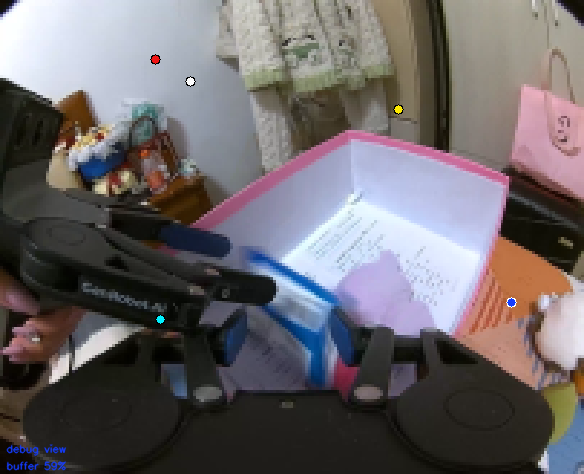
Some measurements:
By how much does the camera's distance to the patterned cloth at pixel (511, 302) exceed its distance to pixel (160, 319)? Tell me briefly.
Something like 12.0 centimetres.
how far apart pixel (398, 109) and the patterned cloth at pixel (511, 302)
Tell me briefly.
Approximately 100.9 centimetres.
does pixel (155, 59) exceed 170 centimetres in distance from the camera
No.
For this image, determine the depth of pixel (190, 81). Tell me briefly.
Maybe 104.8 centimetres.
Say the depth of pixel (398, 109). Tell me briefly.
94.8 centimetres.
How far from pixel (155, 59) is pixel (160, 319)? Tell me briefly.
I get 133.3 centimetres.
